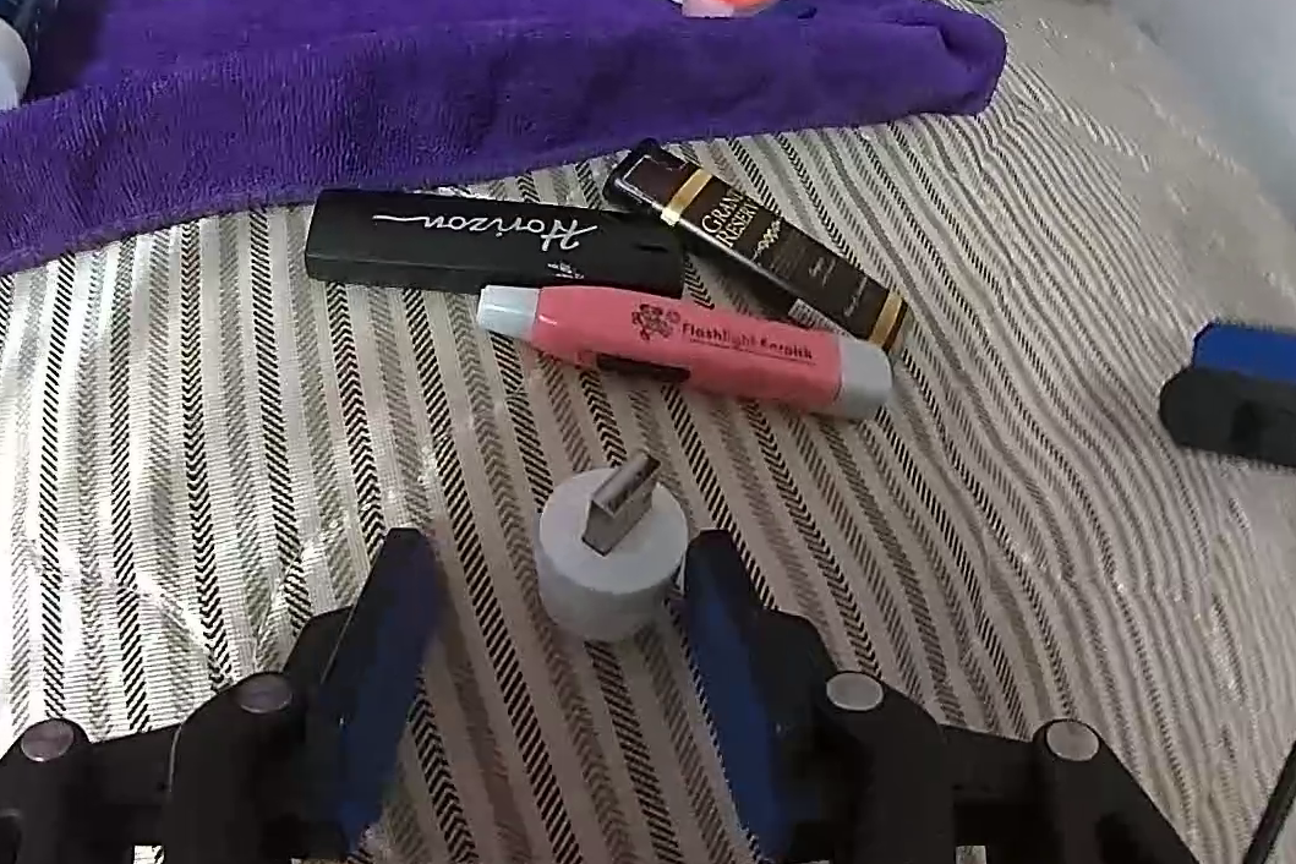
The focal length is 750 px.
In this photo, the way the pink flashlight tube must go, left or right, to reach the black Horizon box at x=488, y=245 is left.
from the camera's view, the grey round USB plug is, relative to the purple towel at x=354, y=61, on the right.
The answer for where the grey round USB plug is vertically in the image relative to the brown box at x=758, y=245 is down.
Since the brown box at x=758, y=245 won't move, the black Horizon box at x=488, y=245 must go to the right in the image to meet it.
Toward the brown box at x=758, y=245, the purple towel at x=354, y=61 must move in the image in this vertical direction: down.
